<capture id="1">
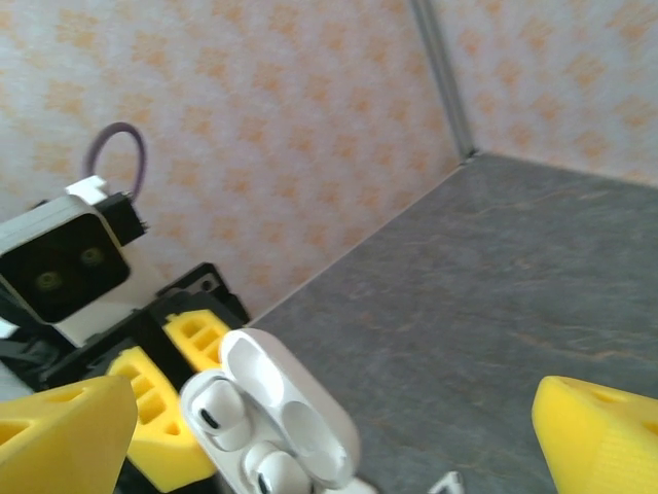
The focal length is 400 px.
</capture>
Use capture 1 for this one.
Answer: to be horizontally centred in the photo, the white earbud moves right.
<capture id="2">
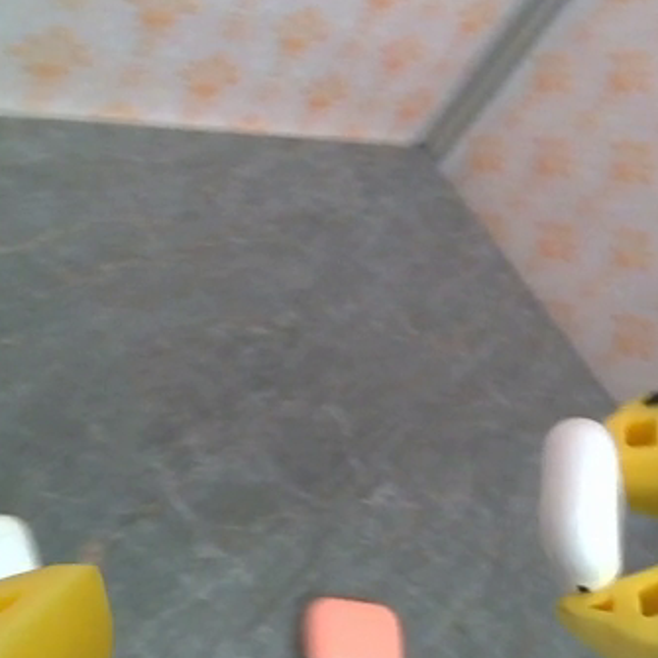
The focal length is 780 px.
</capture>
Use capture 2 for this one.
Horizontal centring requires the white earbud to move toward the left.
